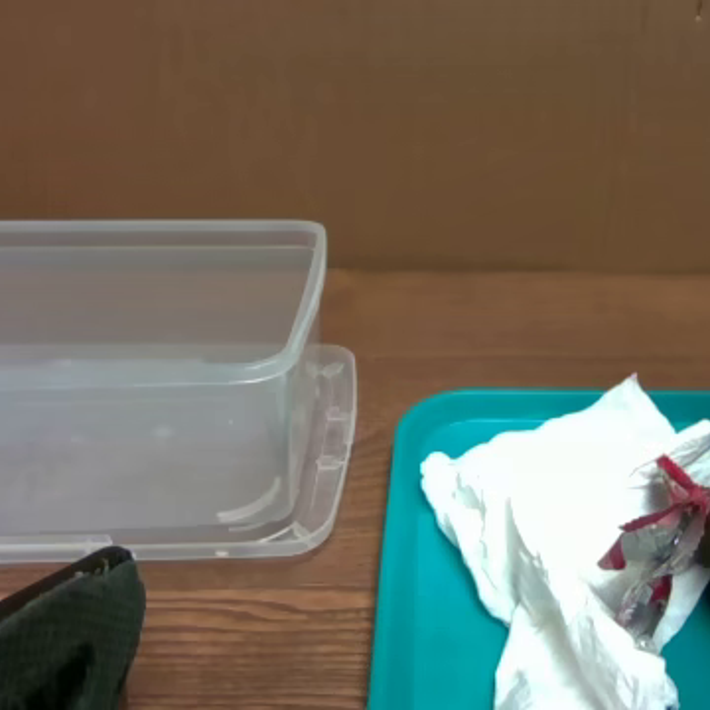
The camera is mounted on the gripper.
gripper tip distance to the white napkin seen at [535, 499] - 223 mm
